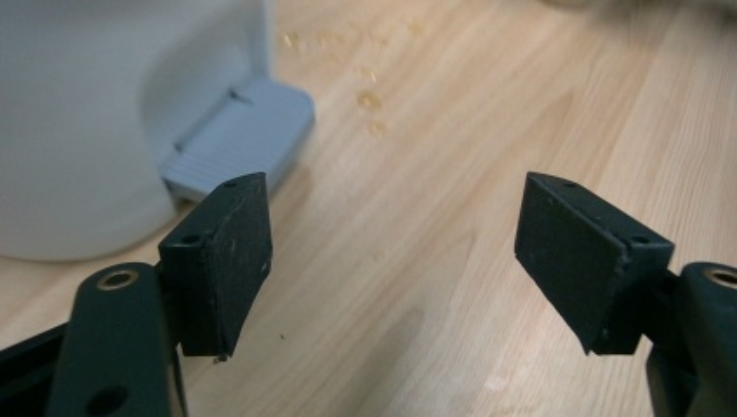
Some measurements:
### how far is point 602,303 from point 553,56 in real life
around 260 mm

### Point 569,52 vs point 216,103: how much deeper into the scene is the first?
around 124 mm

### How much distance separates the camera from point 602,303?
around 75 mm

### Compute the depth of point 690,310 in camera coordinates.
around 62 mm

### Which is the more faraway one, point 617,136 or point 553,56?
point 553,56

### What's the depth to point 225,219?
around 79 mm

